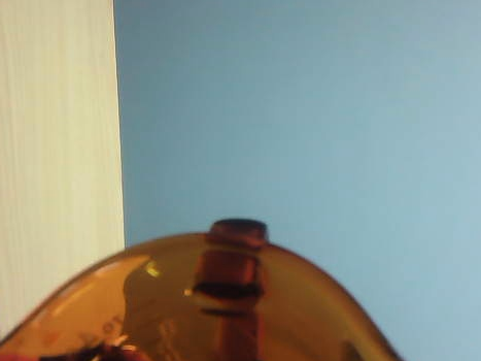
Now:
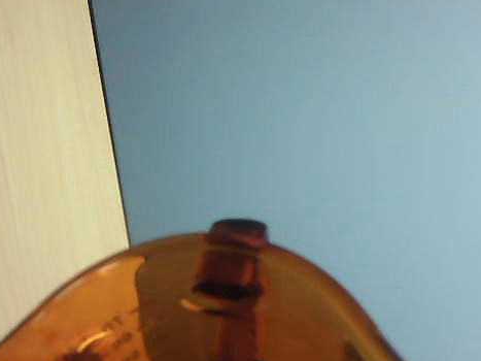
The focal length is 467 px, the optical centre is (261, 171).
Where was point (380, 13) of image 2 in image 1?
out of view
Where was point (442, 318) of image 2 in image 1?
[425, 309]
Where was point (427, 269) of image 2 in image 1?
[418, 260]
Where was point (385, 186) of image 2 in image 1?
[390, 172]
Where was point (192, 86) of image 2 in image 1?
[208, 42]
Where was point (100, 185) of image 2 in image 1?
[101, 130]
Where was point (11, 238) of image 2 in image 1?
[8, 170]
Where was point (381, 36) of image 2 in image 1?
[410, 19]
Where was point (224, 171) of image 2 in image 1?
[229, 134]
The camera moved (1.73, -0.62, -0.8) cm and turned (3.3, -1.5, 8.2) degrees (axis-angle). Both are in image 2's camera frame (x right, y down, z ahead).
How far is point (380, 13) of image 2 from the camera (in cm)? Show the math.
Match in image 1: out of view, so can't triangulate
Estimated depth ≈ 48.1 cm
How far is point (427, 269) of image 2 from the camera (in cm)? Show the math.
Match in image 1: (418, 260)
Lens distortion: small
Without the rotation = (418, 260) rotated by (-3.3, 1.5, -8.2) degrees = (447, 264)
Parallax in x = 447 - 427 = 20 px
Pixels from centre = 447 - 261 = 186 px
Depth = (focal length × move right - pixels from centre × move ahead) / parallax = (467 × 1.73 - 186 × (-0.8)) / 20 = (807.91 - (-148.8)) / 20 = 956.71 / 20 = 47.8 cm
